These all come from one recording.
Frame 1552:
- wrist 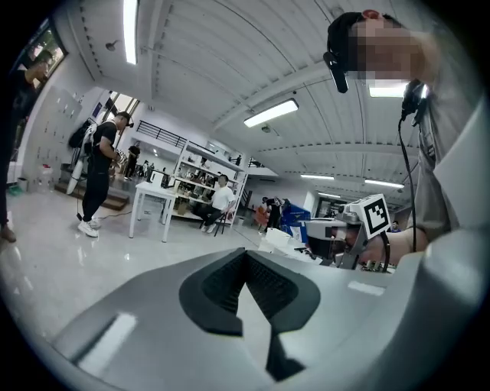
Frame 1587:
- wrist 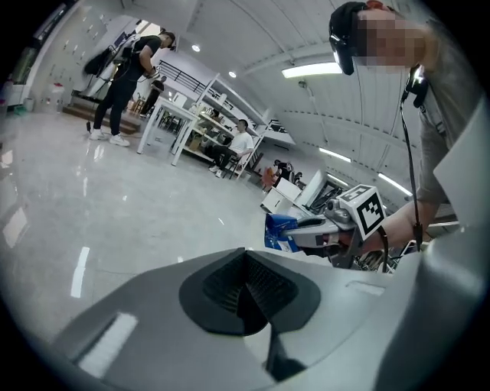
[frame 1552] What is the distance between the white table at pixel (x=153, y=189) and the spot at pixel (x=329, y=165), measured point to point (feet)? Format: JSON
{"estimate_ft": 15.4}
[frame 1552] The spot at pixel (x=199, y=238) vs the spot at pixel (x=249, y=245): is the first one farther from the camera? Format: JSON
{"estimate": false}
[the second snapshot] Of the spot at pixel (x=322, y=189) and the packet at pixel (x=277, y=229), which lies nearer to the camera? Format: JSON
{"estimate": "packet at pixel (x=277, y=229)"}
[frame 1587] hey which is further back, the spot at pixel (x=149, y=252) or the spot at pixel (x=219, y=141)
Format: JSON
{"estimate": "spot at pixel (x=219, y=141)"}
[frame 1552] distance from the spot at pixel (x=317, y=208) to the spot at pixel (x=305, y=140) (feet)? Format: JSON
{"estimate_ft": 13.0}
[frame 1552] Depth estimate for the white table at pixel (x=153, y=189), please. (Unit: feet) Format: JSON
{"estimate_ft": 4.8}
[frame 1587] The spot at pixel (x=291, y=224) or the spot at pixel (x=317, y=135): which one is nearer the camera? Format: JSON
{"estimate": "spot at pixel (x=291, y=224)"}
